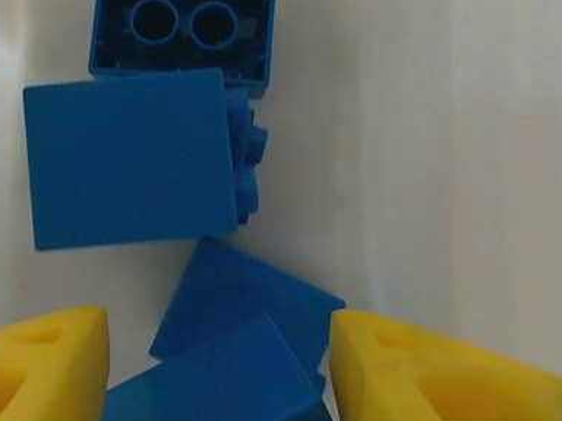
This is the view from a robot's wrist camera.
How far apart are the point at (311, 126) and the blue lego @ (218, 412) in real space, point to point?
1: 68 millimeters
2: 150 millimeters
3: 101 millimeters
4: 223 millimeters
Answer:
3
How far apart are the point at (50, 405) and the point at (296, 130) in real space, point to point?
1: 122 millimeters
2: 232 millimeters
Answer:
1
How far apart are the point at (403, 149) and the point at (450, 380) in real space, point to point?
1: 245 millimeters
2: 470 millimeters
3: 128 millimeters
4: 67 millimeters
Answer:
4
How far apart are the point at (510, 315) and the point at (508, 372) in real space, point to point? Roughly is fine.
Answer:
28 millimeters
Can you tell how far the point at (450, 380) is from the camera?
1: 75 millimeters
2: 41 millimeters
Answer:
1
